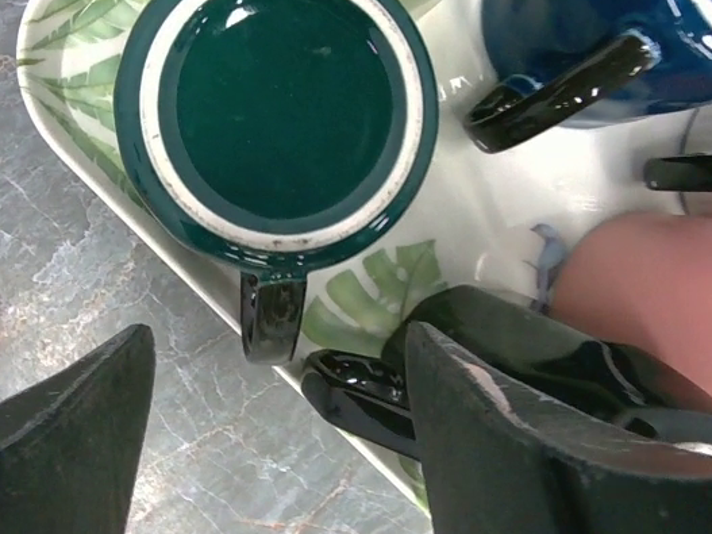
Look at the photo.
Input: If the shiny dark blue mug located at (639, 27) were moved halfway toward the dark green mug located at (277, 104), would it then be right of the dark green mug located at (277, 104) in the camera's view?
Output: yes
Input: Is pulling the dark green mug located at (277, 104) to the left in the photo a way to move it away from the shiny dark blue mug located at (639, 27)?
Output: yes
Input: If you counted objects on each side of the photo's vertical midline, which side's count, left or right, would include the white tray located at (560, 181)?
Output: right
